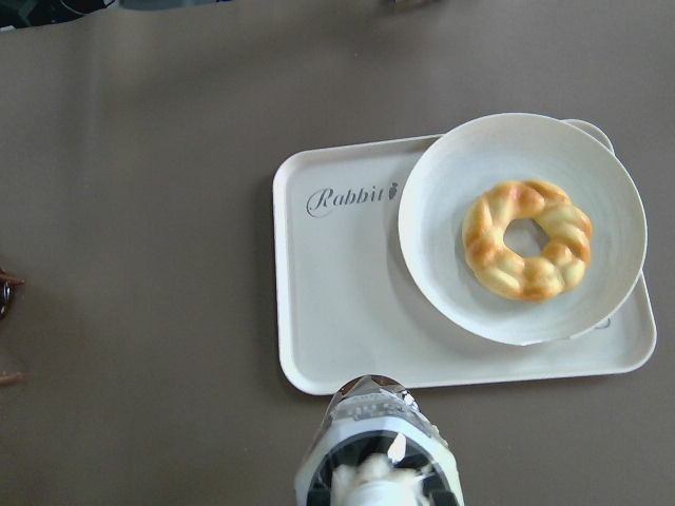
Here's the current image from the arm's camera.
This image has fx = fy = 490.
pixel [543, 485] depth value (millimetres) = 380
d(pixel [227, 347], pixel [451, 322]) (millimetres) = 200
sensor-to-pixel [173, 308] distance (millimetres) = 453
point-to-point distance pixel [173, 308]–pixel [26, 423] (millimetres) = 168
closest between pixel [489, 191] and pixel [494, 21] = pixel [489, 191]
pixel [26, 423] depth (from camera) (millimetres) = 443
